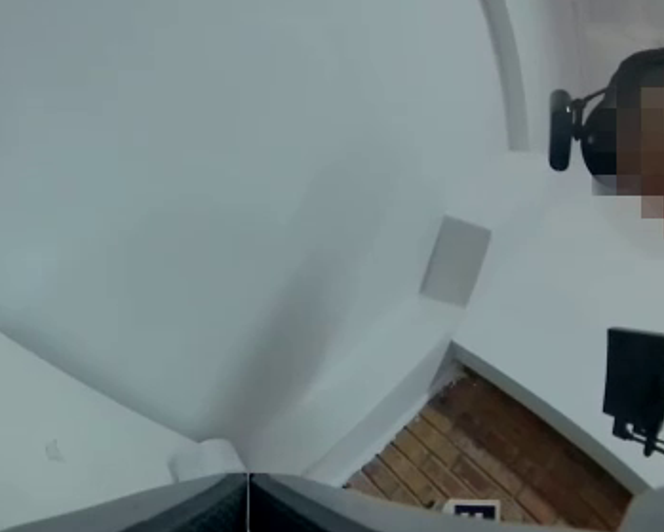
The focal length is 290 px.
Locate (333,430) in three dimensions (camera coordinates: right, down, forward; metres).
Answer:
(0.023, 0.421, 0.677)

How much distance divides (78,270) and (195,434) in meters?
0.463

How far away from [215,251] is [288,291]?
18.5 centimetres

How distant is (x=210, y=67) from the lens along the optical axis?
38.1 centimetres

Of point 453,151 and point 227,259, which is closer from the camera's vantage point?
point 227,259

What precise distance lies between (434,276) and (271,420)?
25.36 inches

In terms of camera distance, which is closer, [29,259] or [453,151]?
[29,259]

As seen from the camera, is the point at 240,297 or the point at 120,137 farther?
the point at 240,297

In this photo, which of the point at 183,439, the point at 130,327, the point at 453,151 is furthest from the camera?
the point at 453,151

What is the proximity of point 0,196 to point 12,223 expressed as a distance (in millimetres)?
41

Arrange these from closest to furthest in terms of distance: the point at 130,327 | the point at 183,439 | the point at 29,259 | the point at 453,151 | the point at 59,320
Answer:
the point at 29,259 < the point at 59,320 < the point at 130,327 < the point at 183,439 < the point at 453,151

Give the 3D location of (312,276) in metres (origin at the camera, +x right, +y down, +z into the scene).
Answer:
(-0.040, 0.022, 0.625)

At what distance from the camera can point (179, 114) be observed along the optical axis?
1.219 feet

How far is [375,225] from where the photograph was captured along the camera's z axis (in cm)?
70.2

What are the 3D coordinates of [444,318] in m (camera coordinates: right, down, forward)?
(0.330, 0.142, 0.846)

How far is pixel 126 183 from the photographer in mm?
344

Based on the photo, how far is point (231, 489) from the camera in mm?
73

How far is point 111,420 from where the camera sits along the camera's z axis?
0.327 metres

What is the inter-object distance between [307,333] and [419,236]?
41.3 cm

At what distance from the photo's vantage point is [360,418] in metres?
0.685

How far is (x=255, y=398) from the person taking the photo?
626 millimetres

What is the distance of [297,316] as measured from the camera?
0.631 m

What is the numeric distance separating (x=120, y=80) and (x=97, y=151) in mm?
105
